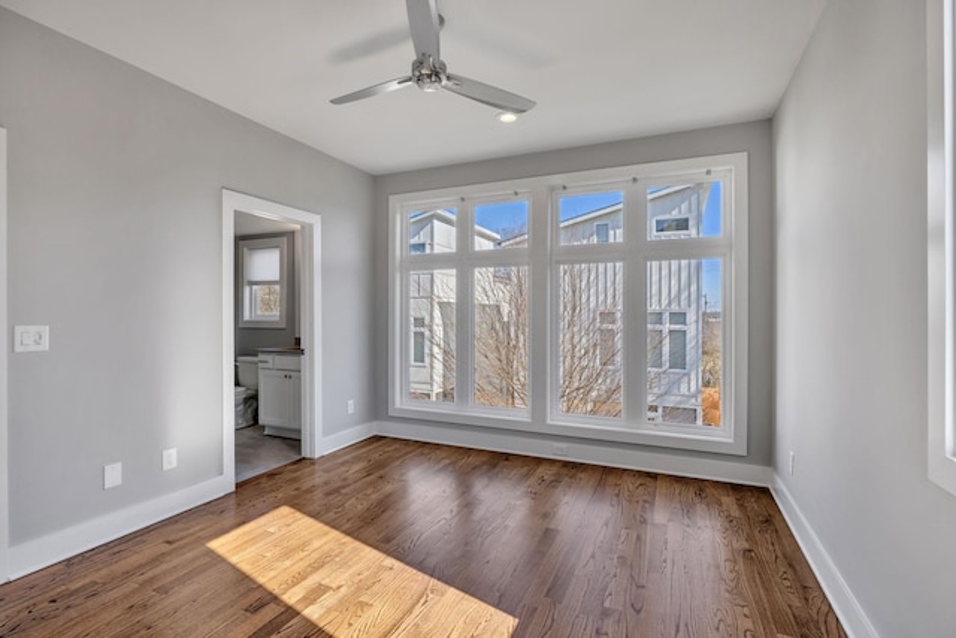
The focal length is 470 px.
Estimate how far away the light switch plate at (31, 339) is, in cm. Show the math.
Edge pixels: (12, 338), (49, 338)
Real size ~ 17.5 cm
Size in the image = 49 - 12 = 37 px
Distance from the camera = focal length * real size / size in the image = 470 * 17.5 / 37 = 222.3 cm
